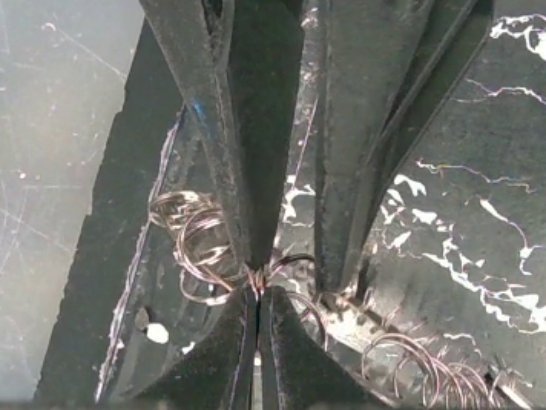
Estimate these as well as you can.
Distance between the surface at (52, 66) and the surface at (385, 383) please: 35.6 centimeters.
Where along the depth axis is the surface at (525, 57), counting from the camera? 36.1 centimeters.
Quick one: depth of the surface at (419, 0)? 9.7 centimeters.
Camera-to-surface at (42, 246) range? 46.6 centimeters.
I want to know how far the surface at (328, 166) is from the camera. 12.4 centimeters.
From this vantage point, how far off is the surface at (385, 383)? 35.9 centimeters.
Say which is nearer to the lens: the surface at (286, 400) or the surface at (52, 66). The surface at (286, 400).
